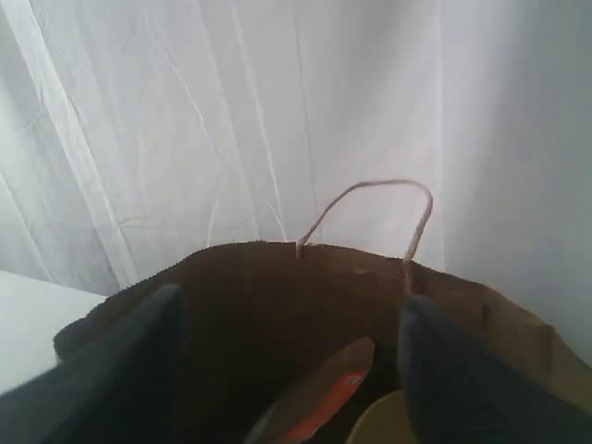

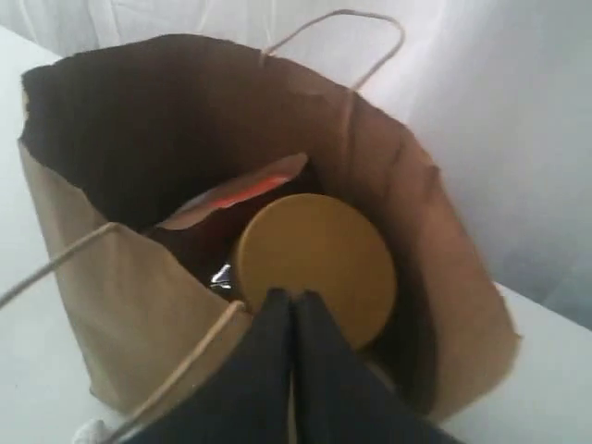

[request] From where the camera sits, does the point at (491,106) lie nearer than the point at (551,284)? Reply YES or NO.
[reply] YES
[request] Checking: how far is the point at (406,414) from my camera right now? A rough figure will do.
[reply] Around 7 cm
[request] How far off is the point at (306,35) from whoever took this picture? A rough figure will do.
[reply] Around 59 cm
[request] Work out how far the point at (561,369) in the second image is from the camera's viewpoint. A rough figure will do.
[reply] Around 44 cm
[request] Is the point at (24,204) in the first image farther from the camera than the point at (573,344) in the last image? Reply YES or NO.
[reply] YES
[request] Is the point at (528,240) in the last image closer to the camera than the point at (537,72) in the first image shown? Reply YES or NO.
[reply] NO
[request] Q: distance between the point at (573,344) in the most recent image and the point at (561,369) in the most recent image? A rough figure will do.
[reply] Around 4 cm
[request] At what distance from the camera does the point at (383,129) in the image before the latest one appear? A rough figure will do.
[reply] Around 50 cm
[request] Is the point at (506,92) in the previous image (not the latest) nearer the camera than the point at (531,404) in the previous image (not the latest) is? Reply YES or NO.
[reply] NO
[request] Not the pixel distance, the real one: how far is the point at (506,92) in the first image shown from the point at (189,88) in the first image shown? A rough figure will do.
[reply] Around 37 cm
